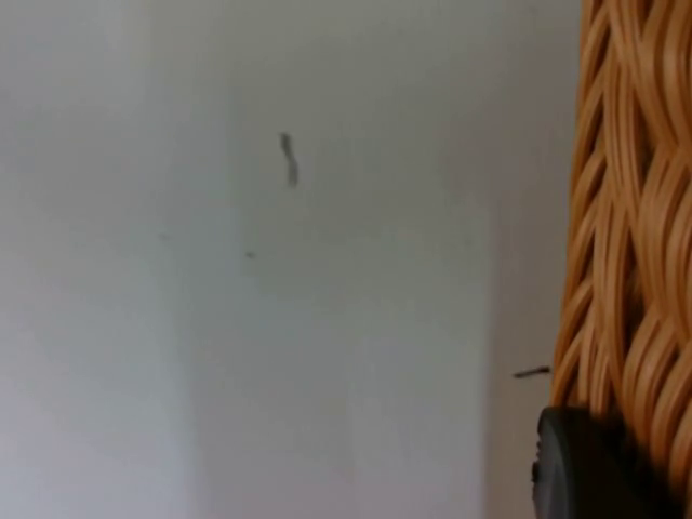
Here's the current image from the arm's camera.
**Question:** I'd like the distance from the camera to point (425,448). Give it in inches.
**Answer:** 8.0 inches

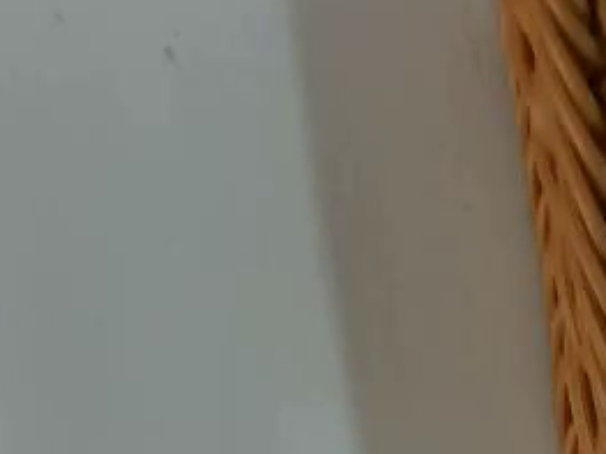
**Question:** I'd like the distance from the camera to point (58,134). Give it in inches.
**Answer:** 10.5 inches

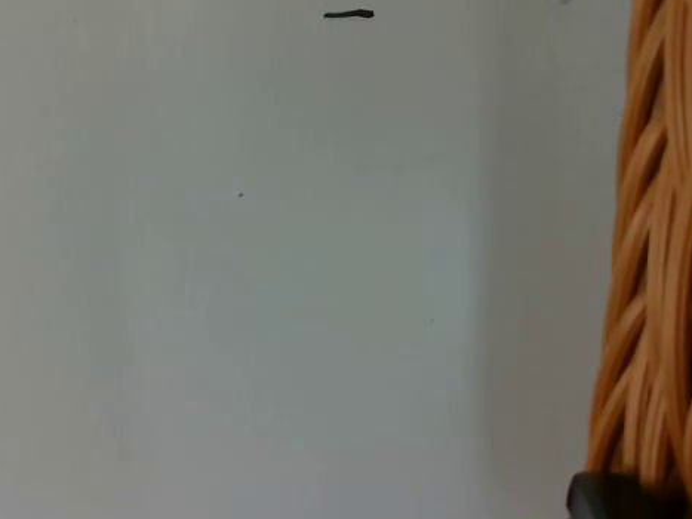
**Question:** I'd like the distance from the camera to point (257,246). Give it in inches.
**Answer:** 10.0 inches

